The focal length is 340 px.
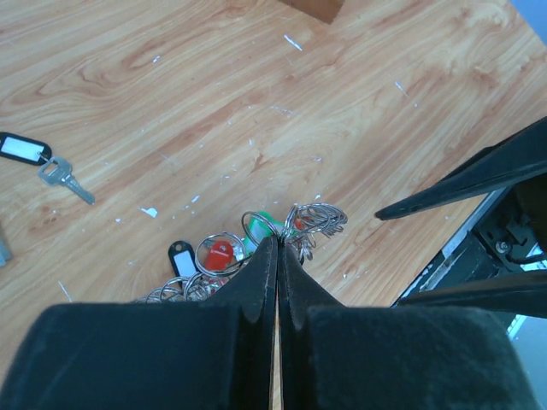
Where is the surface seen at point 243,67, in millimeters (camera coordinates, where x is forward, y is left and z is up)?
(364, 39, 154)

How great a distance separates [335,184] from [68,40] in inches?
11.83

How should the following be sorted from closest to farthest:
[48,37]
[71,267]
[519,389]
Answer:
[519,389] < [71,267] < [48,37]

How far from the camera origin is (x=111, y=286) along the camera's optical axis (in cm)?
28.1

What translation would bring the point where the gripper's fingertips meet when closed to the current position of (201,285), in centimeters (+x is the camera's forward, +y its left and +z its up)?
(14.7, 6.8, -5.1)

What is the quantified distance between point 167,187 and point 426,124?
1.051 feet

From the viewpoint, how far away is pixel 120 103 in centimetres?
31.8

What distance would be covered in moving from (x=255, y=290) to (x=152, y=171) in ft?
0.841

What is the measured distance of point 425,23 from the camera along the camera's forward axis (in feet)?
1.502

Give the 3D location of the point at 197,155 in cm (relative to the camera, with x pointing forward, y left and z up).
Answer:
(32.7, 8.0, 5.1)

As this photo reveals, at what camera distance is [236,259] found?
312 millimetres

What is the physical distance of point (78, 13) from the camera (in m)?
0.327

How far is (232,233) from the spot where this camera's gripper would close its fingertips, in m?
0.176

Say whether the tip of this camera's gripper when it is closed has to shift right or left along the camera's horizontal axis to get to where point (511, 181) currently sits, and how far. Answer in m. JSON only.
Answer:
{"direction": "right", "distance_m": 0.091}

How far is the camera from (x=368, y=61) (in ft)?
1.358

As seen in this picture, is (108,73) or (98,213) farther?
(108,73)

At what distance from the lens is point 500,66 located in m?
0.480

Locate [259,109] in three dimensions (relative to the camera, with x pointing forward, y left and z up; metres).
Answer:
(0.357, 0.021, 0.105)

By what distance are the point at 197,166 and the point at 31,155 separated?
5.54 inches

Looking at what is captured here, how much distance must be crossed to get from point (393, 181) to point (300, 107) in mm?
136

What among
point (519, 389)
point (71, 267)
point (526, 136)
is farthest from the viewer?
point (71, 267)

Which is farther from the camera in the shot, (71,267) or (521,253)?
(521,253)

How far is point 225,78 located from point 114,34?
116 mm

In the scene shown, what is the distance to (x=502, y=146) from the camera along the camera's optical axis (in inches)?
5.00

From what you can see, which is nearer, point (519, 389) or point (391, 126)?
point (519, 389)

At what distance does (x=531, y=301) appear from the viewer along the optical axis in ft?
0.397

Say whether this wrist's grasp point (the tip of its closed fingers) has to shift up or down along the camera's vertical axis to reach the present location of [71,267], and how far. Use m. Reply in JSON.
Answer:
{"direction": "down", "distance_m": 0.031}
